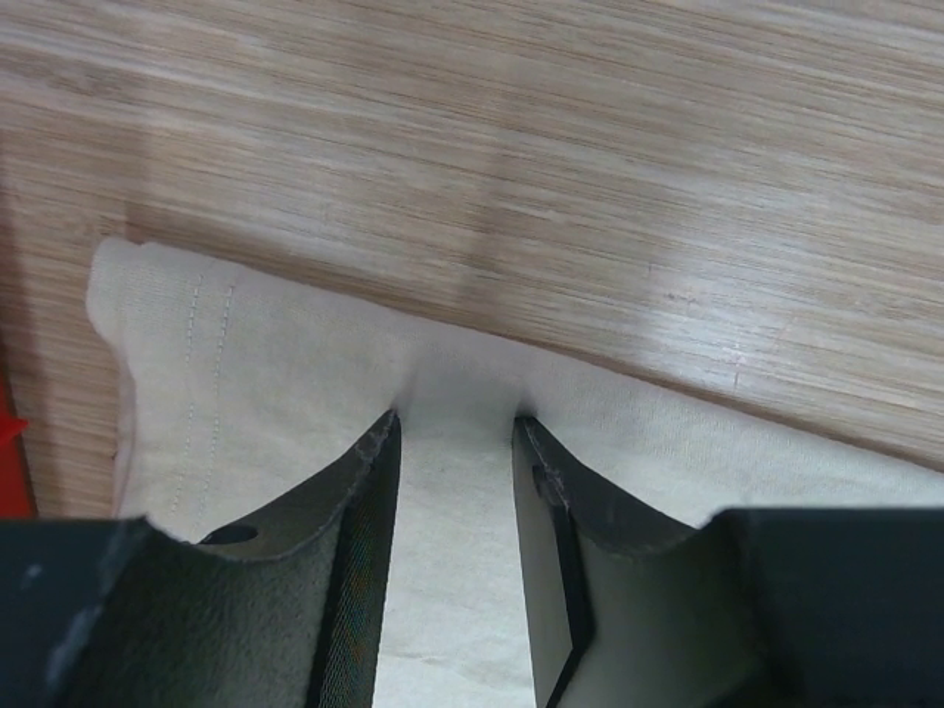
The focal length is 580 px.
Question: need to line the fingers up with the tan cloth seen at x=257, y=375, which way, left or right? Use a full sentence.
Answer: In the photo, the tan cloth seen at x=257, y=375 is found to the left of the gripper.

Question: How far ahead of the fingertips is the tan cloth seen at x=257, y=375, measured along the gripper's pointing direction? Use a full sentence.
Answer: The remaining forward travel before the fingers are even with the tan cloth seen at x=257, y=375 is 13 millimetres.

